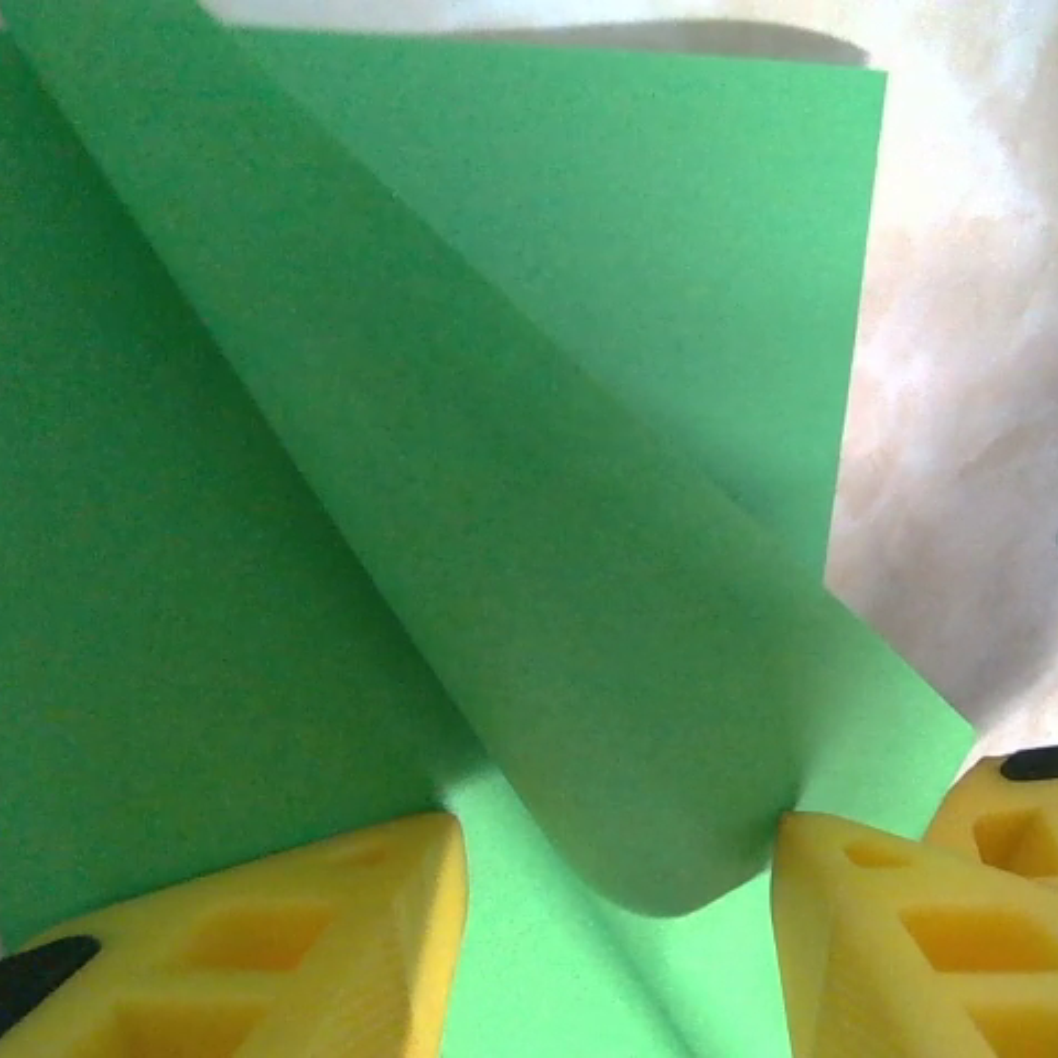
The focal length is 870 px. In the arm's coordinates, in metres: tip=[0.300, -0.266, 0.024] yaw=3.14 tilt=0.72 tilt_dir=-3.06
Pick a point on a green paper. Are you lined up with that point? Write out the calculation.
Green paper: pixel (82, 633)
Spot straight below the gripper: (612, 852)
Offset right in the image ≈ -0.042 m
Offset up in the image ≈ 0.037 m
Image right, in the arm's axes = (cos(yaw), sin(yaw)) = (cos(3.14), sin(3.14)) = (-1.000, 0.002)
Image up, in the arm's axes = (-sin(yaw), cos(yaw)) = (-0.002, -1.000)
Move = offset right × image right + offset up × image up = -0.042 × (-1.000, 0.002) + 0.037 × (-0.002, -1.000) = (0.042, -0.037) m
Goal = tip + move = (0.300, -0.266) + (0.042, -0.037) = (0.342, -0.303) m
Distance to move = √(0.042² + (-0.037)²) = 0.056 m
Lined up (within 0.02 m)? 0.056 ≥ 0.02, so no
